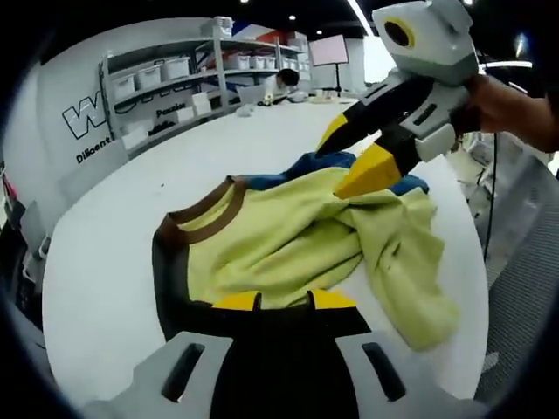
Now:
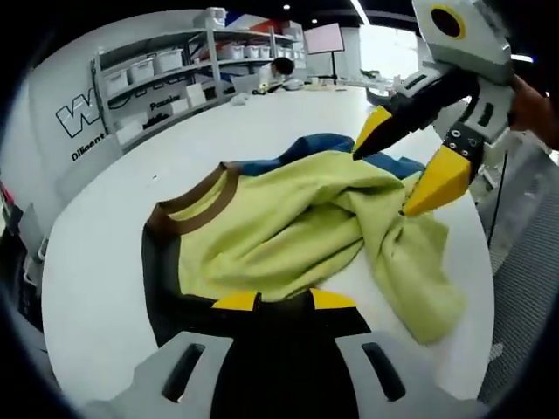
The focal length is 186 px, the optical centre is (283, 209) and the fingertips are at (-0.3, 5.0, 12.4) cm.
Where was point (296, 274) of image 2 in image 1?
[299, 283]
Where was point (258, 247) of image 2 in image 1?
[265, 258]
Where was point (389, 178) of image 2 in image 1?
[388, 195]
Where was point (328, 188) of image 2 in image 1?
[331, 205]
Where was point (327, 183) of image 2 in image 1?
[329, 200]
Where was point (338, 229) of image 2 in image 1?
[339, 243]
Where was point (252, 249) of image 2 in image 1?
[259, 260]
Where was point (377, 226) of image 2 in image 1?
[376, 241]
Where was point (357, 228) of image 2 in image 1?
[357, 242]
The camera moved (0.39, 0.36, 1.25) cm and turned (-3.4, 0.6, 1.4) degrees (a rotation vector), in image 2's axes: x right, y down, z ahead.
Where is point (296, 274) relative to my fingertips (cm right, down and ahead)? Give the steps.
In image 1: (299, 283)
Lens distortion: small
Corrected for the turn = (299, 283) rotated by (3.4, -0.6, -1.4) degrees = (298, 270)
Shift in y = 270 − 274 = -4 px, too small to triangulate
Depth by eye ≈ 14.1 cm
Right of the camera ≈ 1.0 cm
Down from the camera ≈ 5.2 cm
Offset = (right, down, depth) − fingertips = (1.0, 5.2, 14.1) − (-0.3, 5.0, 12.4) = (1.3, 0.2, 1.7) cm
Would closing now pinch that exact spot? no
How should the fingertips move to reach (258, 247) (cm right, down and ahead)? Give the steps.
In image 1: (265, 258)
Lens distortion: small
Corrected for the turn = (265, 258) rotated by (3.4, -0.6, -1.4) degrees = (264, 247)
Shift in x = 264 − 258 = 6 px, too small to triangulate
Depth by eye ≈ 15.8 cm
Right of the camera = (x − centre x) × depth / focal length = (258 − 283) × 15.8 / 186 = -2.1 cm
Down from the camera = (y − centre y) × depth / focal length = (247 − 209) × 15.8 / 186 = 3.2 cm
Offset = (right, down, depth) − fingertips = (-2.1, 3.2, 15.8) − (-0.3, 5.0, 12.4) = (-1.8, -1.8, 3.4) cm
Would closing now pinch that exact spot? no
